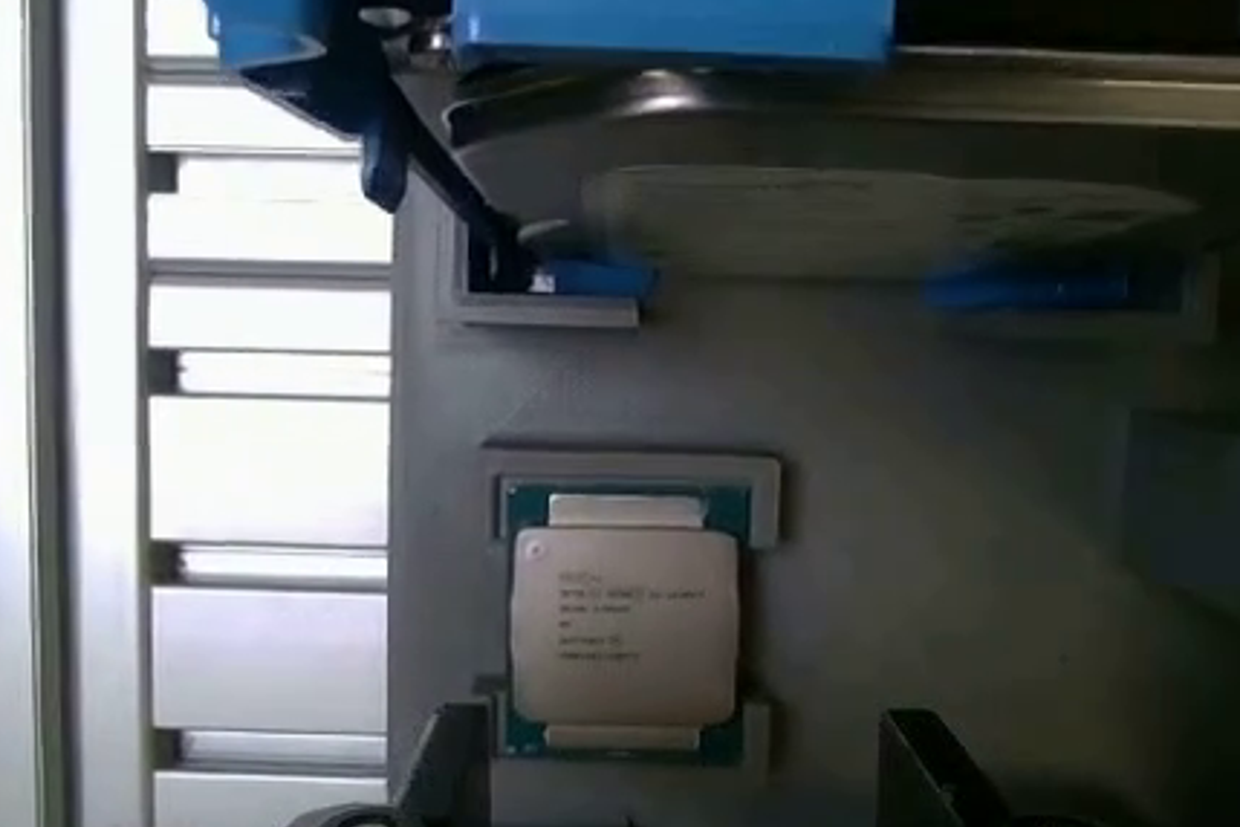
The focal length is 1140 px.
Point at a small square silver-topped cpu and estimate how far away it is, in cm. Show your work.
Position in the image: (625, 614)
Edges: (513, 627), (738, 627)
Apparent span = 738 − 513 = 225 px
Physical span ≈ 4.1 cm
Distance = focal length × physical span / apparent span = 1140 × 4.1 / 225 = 20.8 cm
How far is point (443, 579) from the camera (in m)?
0.221
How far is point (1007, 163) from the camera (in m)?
0.090
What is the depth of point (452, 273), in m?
0.179
